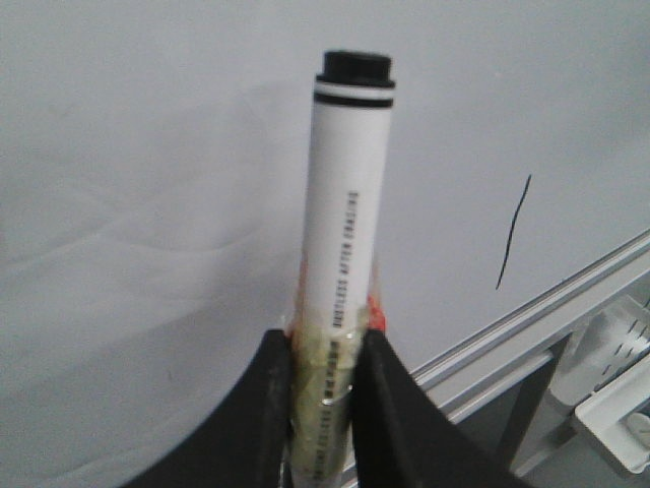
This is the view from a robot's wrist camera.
Question: Estimate the distance between the camera and the white marker pen at pixel (345, 255). Report lengths in mm. Leave out the unit.
Answer: 98

Question: What's the camera depth reading for the point at (221, 190) in mm? Leave out the unit.
Answer: 133

Question: Next: the point at (451, 295) or the point at (523, 26), which is closer to the camera?
Answer: point at (523, 26)

Question: Camera distance of the point at (417, 284) in mm? Leave out the unit.
Answer: 216

Question: Identify whichever of the point at (16, 299) and the point at (570, 175) lies farther from the camera.
Answer: point at (570, 175)

Question: Estimate the distance that separates the point at (16, 299) and the white marker pen at pixel (345, 255). Report lengths in mm. Leave out the unit.
Answer: 82

Question: What is the distance between the point at (451, 295) and the point at (221, 190), measured point to point in mm? Leave out the unit.
Answer: 144

Question: Estimate how far from the lens the point at (59, 419) is. Report lengths in mm. Leave out the unit.
Answer: 152

